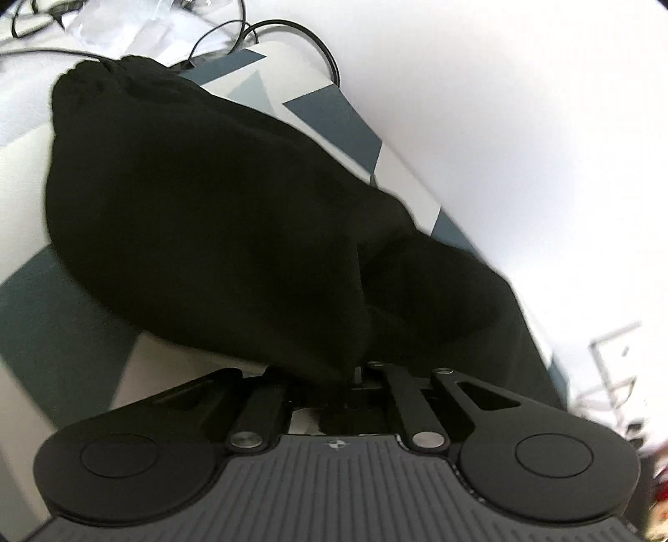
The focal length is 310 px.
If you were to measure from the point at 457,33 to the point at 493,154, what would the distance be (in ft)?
0.430

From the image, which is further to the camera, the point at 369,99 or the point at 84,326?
the point at 369,99

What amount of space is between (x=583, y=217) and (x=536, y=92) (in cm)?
14.2

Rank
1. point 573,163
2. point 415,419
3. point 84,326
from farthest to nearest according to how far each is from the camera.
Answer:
point 573,163 > point 84,326 > point 415,419

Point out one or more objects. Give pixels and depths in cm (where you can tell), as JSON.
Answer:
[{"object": "black garment", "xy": [200, 217]}, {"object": "grey-and-white patterned desk", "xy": [329, 112], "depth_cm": 28.3}]

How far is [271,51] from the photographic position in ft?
0.872

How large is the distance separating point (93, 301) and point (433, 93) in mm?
328

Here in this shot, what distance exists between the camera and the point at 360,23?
0.243 m

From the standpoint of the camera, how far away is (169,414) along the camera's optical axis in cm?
6.2

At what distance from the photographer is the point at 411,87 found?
26.9 cm

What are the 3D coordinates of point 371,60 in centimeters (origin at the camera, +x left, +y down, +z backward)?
(-3.6, -22.8, -26.7)

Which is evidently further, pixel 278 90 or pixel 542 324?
pixel 542 324

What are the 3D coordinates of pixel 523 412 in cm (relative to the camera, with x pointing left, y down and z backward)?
(-4.7, 3.4, -6.3)

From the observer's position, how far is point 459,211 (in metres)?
0.326

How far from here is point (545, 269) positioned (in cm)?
31.3

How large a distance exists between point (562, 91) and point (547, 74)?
0.022m

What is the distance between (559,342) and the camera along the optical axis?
35.9 cm

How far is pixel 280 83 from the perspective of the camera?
0.855ft
